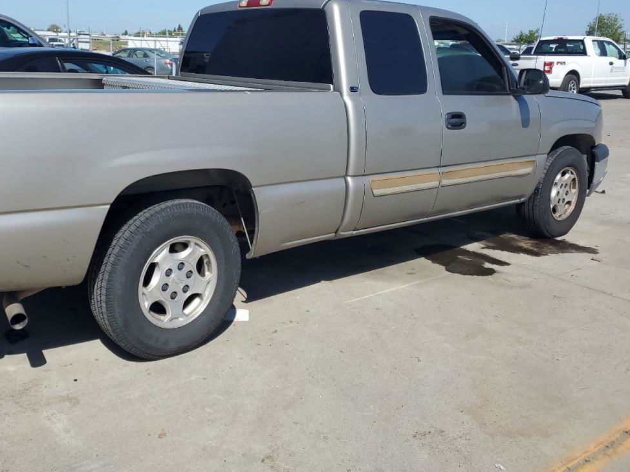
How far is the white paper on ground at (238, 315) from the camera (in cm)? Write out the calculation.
Edge pixels: (224, 317), (249, 315)
Real span: about 15.2 cm
Span in pixels = sqrt((249 - 224)^2 + (317 - 315)^2) = 25 px
Focal length: about 660 px
Distance from the camera = focal length * real span / span in pixels = 660 * 15.2 / 25 = 401.3 cm
